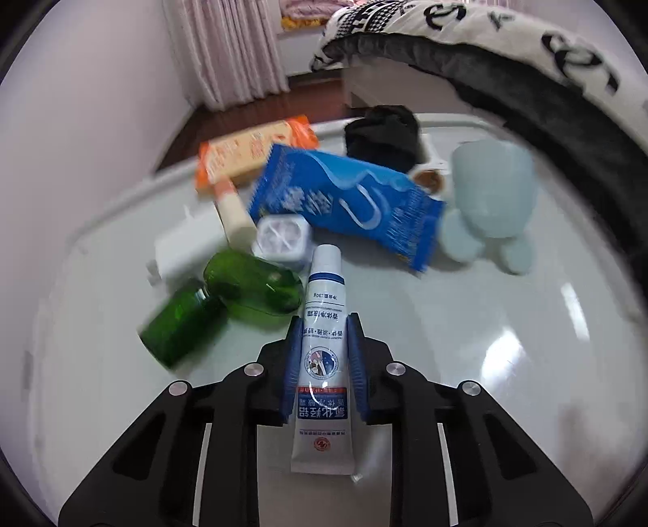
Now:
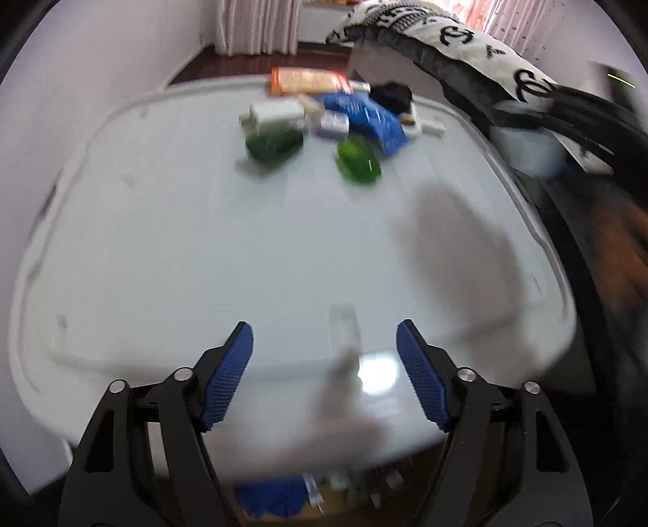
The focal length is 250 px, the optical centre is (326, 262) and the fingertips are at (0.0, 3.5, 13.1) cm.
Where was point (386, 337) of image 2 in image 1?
out of view
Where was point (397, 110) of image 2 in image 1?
[403, 162]
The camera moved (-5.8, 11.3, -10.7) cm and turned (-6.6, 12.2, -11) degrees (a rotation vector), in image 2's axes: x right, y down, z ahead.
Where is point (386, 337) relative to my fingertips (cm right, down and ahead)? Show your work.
Match in image 1: out of view, so can't triangulate
Depth ≈ 15.3 cm
Right of the camera ≈ 3.9 cm
Down from the camera ≈ 4.8 cm
Offset = (right, down, depth) - fingertips = (3.9, 4.8, 15.3) - (0.0, 3.5, 13.1) = (3.9, 1.3, 2.2) cm
Would closing now pinch that exact spot? no
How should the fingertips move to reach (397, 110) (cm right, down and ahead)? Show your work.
Match in image 1: (403, 162)
Lens distortion: too large to triangulate
Depth ≈ 24.2 cm
Right of the camera ≈ 8.3 cm
Down from the camera ≈ -17.6 cm
Offset = (right, down, depth) - fingertips = (8.3, -17.6, 24.2) - (0.0, 3.5, 13.1) = (8.3, -21.1, 11.1) cm
Would closing now pinch that exact spot? no
